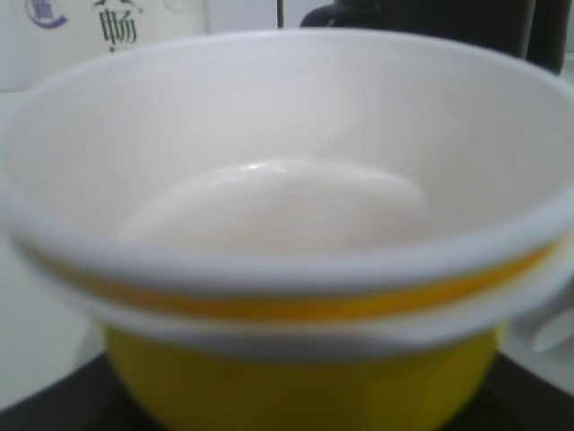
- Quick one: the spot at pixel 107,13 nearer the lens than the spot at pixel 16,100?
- yes
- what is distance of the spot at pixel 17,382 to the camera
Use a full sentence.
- The z-distance from the camera to the spot at pixel 17,382 is 4.6 inches.
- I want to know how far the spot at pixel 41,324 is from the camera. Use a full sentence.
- Along the camera's viewing axis, the spot at pixel 41,324 is 5.3 inches out.
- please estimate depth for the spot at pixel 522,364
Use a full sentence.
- Judging by eye, the spot at pixel 522,364 is 4.7 inches from the camera.
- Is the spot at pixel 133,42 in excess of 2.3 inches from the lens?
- yes
